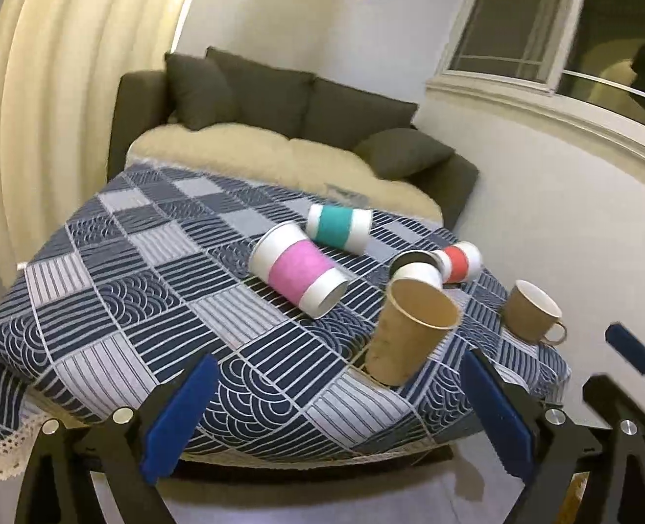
Between the spot at pixel (x=298, y=16) and the spot at pixel (x=337, y=446), the one more in the foreground is the spot at pixel (x=337, y=446).
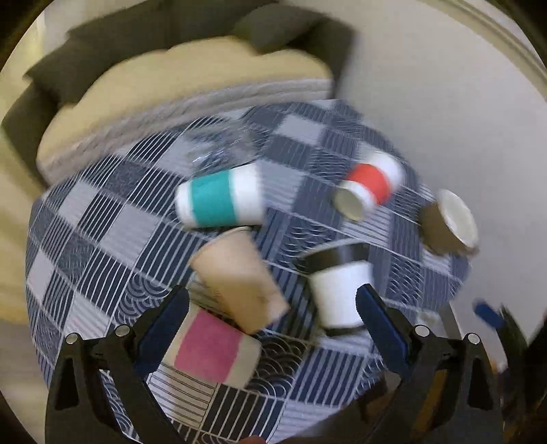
Between the spot at pixel (x=308, y=406) and the spot at pixel (x=425, y=224), the one more in the foreground is the spot at pixel (x=308, y=406).
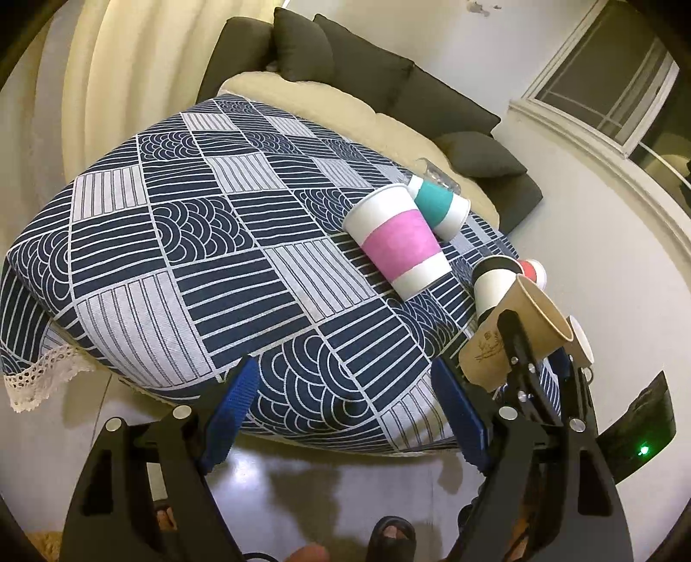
Between the spot at pixel (x=321, y=392) and the spot at pixel (x=189, y=95), the one more in the foreground is the spot at pixel (x=321, y=392).
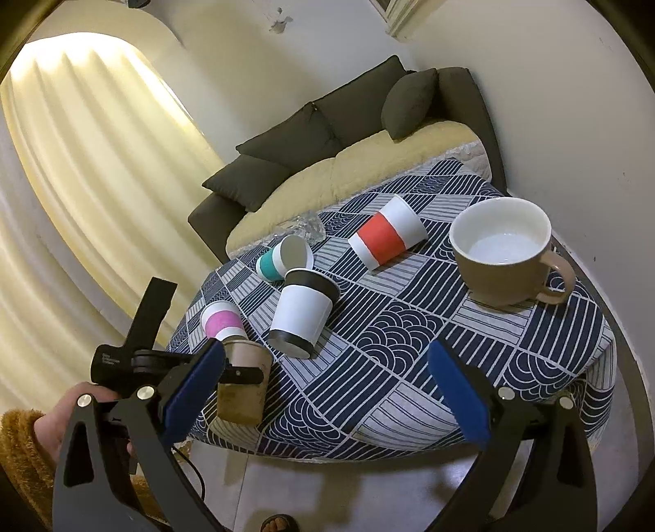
Between the spot at pixel (x=425, y=109) and the spot at pixel (x=286, y=239), the one more in the foreground is the spot at pixel (x=286, y=239).
